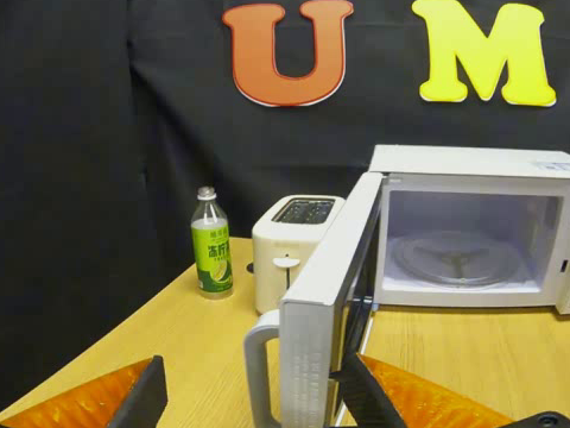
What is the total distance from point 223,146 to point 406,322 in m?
0.569

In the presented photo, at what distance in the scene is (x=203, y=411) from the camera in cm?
34.5

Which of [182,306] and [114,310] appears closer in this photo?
[182,306]

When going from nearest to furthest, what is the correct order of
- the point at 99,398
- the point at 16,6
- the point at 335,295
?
1. the point at 99,398
2. the point at 335,295
3. the point at 16,6

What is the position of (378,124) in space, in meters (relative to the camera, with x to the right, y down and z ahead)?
(0.201, -0.216, 0.773)

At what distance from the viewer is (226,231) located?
55.9 cm

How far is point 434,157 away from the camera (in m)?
0.547

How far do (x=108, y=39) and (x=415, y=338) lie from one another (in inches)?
34.86

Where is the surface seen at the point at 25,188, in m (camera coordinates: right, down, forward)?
(-0.512, -0.052, 0.623)

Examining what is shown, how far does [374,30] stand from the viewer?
718 millimetres

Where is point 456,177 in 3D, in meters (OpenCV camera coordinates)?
(0.211, -0.048, 0.430)

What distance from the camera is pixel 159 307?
1.792 ft

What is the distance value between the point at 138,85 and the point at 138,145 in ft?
0.548

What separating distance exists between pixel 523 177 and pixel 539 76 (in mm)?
479

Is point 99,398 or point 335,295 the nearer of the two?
point 99,398

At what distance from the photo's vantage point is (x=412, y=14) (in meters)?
0.693

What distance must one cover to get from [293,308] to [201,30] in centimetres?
80.2

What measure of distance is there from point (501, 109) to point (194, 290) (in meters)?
0.753

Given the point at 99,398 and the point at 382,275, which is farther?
the point at 382,275

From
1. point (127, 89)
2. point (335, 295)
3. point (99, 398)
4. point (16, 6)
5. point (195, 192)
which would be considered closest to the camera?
point (99, 398)

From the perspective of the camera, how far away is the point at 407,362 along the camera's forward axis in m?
0.413

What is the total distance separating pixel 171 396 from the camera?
364 millimetres

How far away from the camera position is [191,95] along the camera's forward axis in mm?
798
